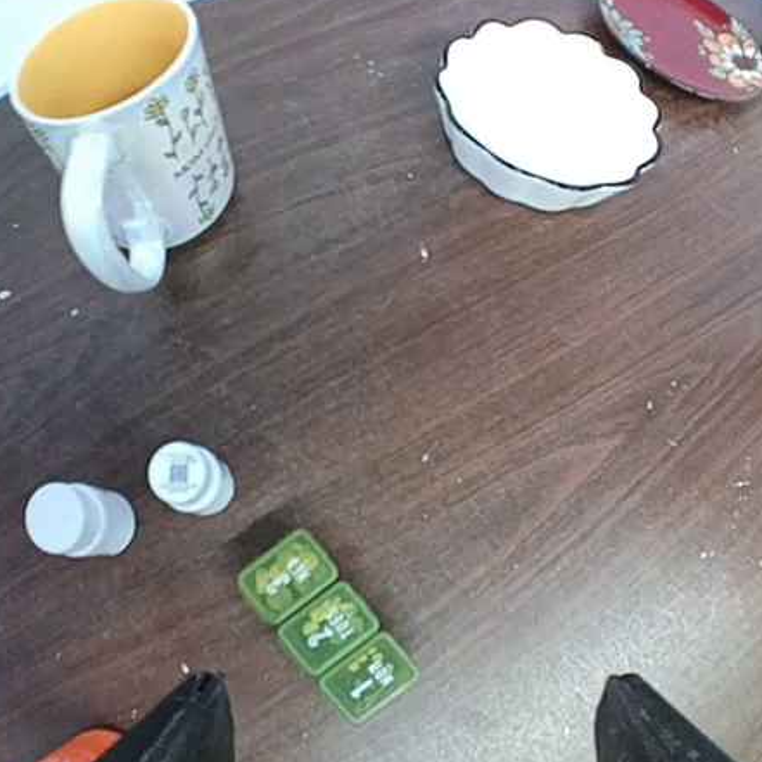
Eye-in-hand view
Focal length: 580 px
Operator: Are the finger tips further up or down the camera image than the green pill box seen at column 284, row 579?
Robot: Down.
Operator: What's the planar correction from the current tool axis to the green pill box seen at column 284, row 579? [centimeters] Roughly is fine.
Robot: Left 6 cm / down 8 cm.
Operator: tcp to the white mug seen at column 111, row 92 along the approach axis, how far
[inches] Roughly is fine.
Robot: Around 9 in.
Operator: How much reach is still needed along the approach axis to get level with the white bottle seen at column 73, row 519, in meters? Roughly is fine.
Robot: Around 0.11 m.
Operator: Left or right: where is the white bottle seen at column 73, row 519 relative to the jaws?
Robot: Left.
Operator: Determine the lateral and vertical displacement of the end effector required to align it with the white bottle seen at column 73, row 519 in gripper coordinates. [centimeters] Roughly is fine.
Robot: Left 14 cm / down 4 cm.
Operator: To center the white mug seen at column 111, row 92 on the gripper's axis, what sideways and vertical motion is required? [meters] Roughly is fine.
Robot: Left 0.16 m / up 0.13 m.
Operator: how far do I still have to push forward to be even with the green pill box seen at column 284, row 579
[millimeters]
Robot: Around 128 mm.
